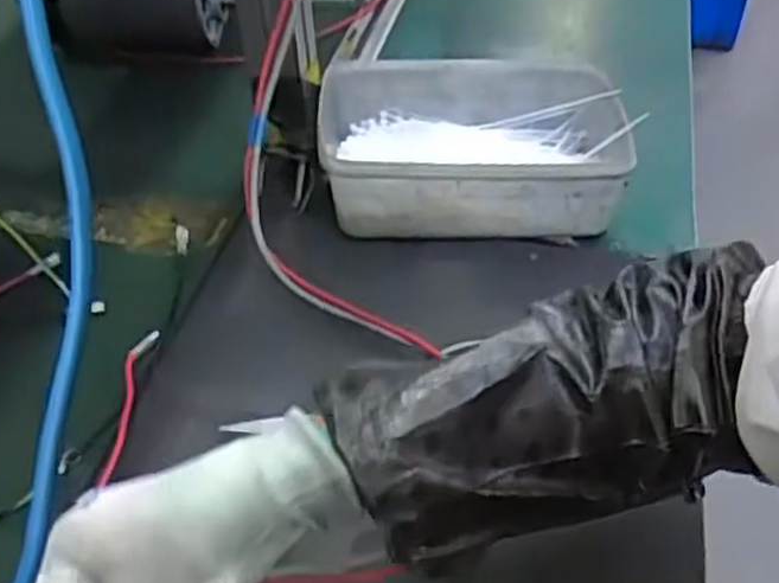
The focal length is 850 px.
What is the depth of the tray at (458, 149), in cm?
65.6
